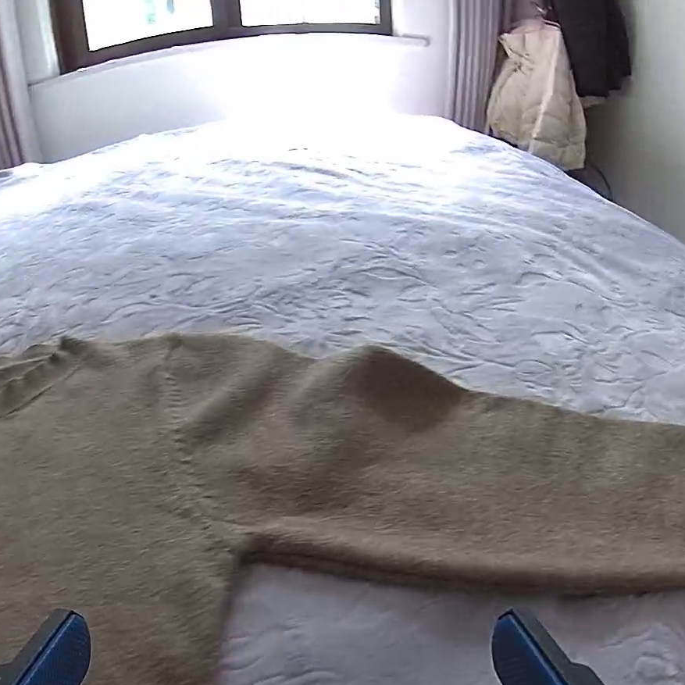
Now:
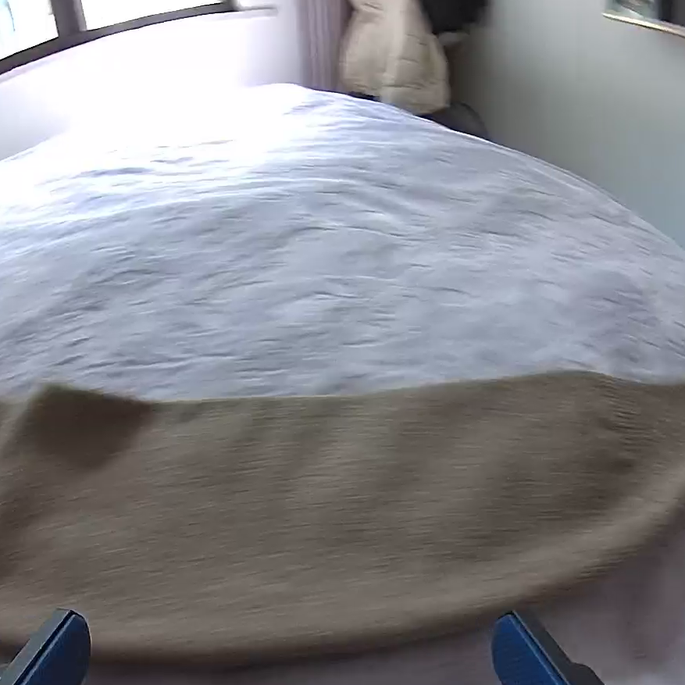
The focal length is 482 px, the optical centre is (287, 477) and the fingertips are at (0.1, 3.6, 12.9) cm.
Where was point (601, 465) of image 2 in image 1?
out of view
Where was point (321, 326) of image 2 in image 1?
[570, 360]
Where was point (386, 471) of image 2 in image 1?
[646, 476]
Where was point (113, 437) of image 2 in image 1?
[435, 408]
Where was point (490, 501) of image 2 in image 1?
out of view
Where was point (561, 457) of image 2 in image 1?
out of view
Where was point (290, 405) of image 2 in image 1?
[569, 416]
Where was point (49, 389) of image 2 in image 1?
[374, 352]
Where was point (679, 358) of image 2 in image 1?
out of view
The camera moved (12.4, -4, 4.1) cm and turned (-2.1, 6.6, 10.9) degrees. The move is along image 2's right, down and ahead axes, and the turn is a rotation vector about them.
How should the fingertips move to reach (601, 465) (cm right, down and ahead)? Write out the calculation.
Same point in image 1: out of view, so can't triangulate
Depth ≈ 16.4 cm
Right of the camera ≈ 12.6 cm
Down from the camera ≈ -0.5 cm
Offset = (right, down, depth) − fingertips = (12.6, -0.5, 16.4) − (0.1, 3.6, 12.9) = (12.5, -4.1, 3.5) cm
Between the fingers? no
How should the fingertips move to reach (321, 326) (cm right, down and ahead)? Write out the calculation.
Same point in image 1: (570, 360)
Lens distortion: too large to triangulate
Depth ≈ 25.6 cm
Right of the camera ≈ 1.9 cm
Down from the camera ≈ -8.4 cm
Offset = (right, down, depth) − fingertips = (1.9, -8.4, 25.6) − (0.1, 3.6, 12.9) = (1.8, -12.0, 12.7) cm
Between the fingers? no
